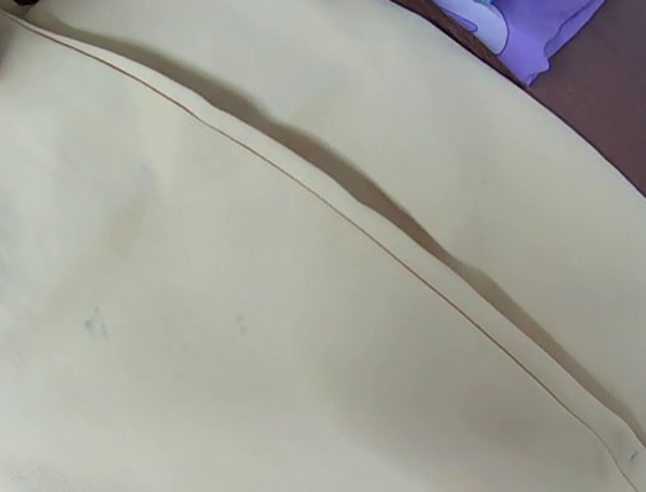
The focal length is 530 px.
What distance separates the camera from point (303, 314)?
0.180 metres

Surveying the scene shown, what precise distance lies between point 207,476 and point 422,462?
0.079 metres

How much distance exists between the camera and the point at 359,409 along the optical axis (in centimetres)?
17.6

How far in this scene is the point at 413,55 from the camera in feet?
0.613

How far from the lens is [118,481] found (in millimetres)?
173

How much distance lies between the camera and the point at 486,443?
17.4 cm

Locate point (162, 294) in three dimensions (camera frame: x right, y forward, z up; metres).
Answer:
(-0.058, 0.181, -0.017)

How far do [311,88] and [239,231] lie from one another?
59 mm

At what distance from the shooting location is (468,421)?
0.574 feet

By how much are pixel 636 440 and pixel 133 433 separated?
201mm

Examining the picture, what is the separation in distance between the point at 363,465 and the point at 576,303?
99 millimetres

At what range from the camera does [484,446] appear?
0.174 metres

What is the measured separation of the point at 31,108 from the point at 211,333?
0.402 feet

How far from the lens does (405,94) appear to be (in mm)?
186

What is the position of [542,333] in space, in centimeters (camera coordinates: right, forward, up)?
(8.1, 17.7, -3.1)

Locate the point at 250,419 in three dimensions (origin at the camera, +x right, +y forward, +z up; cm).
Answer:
(-2.6, 17.6, -6.1)

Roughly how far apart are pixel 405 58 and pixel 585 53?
8.0cm

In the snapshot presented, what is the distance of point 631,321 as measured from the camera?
0.177 m
